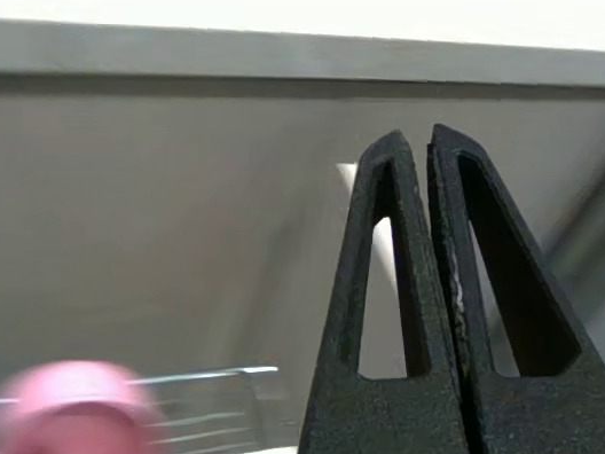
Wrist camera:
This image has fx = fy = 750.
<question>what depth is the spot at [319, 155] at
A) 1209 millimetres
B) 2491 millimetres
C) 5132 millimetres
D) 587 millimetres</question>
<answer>D</answer>
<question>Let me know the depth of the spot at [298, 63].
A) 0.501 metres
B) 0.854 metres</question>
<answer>A</answer>
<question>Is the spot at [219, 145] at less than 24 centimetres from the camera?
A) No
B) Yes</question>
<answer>A</answer>
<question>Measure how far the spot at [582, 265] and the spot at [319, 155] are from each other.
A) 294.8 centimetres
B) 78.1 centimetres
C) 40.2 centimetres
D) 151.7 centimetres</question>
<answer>C</answer>
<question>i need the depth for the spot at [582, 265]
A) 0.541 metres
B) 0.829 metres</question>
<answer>B</answer>
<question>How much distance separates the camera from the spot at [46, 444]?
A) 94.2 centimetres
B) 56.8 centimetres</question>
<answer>B</answer>
